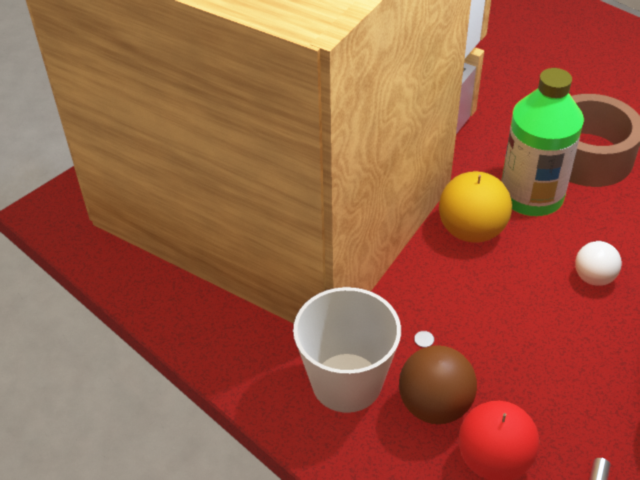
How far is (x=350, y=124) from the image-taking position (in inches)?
27.73

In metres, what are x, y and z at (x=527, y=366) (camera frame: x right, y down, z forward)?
(0.189, 0.115, 0.842)

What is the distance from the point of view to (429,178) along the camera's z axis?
92.8 centimetres

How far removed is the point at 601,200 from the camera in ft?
3.23

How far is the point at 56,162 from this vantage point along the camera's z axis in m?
2.39

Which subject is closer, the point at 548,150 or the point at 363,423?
the point at 363,423

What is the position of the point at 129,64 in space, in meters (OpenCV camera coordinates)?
(-0.156, -0.144, 0.755)

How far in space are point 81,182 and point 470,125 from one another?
1.461 ft

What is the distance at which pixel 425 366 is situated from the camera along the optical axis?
76.7cm

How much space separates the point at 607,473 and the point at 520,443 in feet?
0.29

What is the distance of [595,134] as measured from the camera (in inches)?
41.53

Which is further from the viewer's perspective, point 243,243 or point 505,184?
point 505,184

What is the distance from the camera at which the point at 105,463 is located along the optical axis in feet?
5.90

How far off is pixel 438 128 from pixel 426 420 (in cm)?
28.5

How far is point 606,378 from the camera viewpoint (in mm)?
831

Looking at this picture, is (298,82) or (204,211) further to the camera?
(204,211)

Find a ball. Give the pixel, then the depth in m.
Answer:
(598, 263), 0.875 m

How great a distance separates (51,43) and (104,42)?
0.07 m
